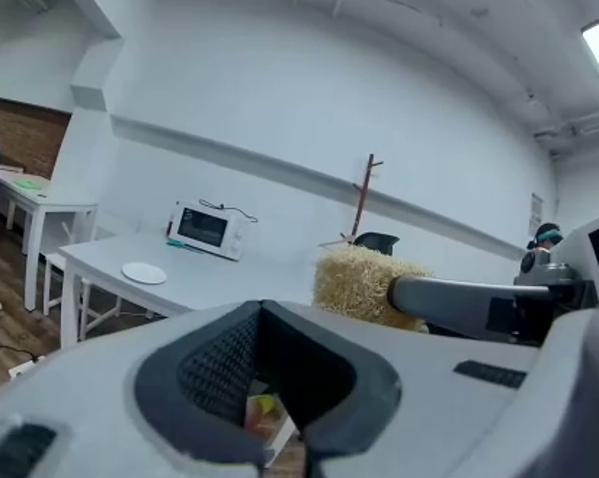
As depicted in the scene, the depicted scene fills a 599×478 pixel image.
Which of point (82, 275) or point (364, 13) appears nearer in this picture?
point (82, 275)

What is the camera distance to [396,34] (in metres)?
1.53

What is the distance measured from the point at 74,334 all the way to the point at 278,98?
1.85m

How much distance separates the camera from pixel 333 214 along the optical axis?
1808 millimetres

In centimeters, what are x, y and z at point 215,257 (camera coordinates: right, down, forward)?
(-45.4, 11.5, 116.2)

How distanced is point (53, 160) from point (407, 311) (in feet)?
9.03

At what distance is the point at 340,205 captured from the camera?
1813mm

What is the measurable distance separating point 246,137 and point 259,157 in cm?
19.9

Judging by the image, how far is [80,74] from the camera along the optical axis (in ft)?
2.92

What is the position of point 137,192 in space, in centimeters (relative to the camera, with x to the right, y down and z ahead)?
(-130.4, -33.6, 144.7)

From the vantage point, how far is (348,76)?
1.54 m

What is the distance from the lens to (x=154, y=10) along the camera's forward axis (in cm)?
104.7

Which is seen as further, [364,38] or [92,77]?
[364,38]

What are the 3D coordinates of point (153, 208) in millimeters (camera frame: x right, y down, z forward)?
(-1154, -209, 1492)

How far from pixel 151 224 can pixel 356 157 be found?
1723 millimetres

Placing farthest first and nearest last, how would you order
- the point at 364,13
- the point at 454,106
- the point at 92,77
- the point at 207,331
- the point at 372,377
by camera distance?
the point at 454,106 > the point at 364,13 > the point at 92,77 > the point at 207,331 > the point at 372,377

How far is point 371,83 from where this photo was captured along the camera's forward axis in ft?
5.23

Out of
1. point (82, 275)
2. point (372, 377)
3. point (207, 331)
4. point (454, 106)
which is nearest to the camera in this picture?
point (372, 377)

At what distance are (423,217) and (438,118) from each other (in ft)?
3.10

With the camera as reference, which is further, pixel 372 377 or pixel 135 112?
pixel 135 112

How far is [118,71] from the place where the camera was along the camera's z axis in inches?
40.75

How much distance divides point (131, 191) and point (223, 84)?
1.16 meters

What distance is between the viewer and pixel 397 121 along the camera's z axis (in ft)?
5.53
